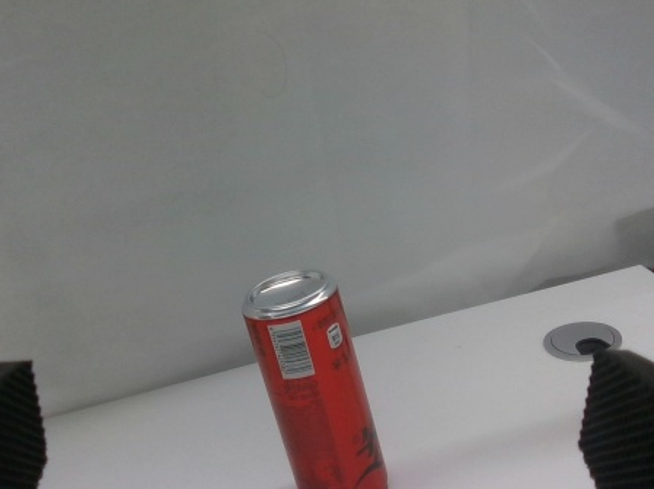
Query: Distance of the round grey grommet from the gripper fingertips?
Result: 438 millimeters
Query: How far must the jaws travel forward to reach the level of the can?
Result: 197 millimeters
